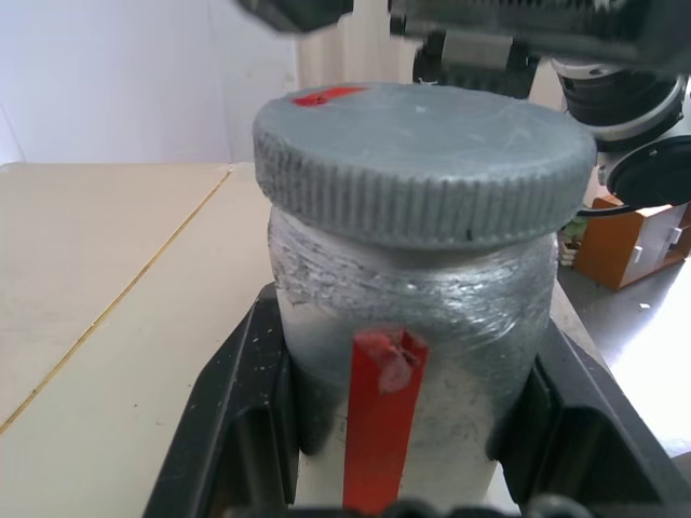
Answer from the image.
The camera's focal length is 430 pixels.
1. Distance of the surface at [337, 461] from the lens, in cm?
7.0 centimetres
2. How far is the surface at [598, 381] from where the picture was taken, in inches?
2.4 inches
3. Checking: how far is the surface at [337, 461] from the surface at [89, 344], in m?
0.303 metres
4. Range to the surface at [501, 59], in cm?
10.1 centimetres
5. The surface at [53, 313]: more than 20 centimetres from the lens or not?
yes
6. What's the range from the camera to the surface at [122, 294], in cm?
36.4 centimetres
